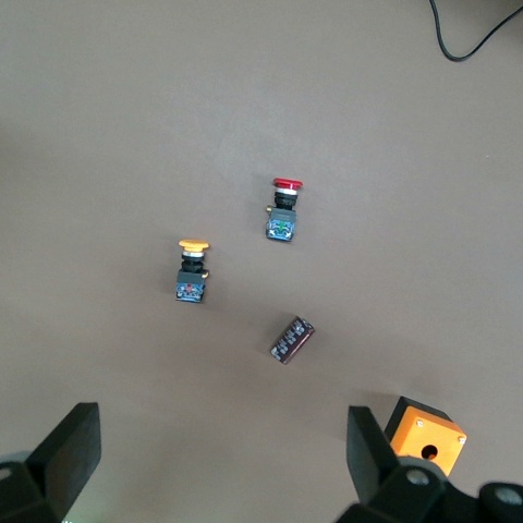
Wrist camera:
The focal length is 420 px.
For alignment with the red-capped button, the direction of travel is right.
The red-capped button sits 54 centimeters from the camera.
Relative to where the jaws point in the wrist view, the red-capped button is 12 centimeters up.
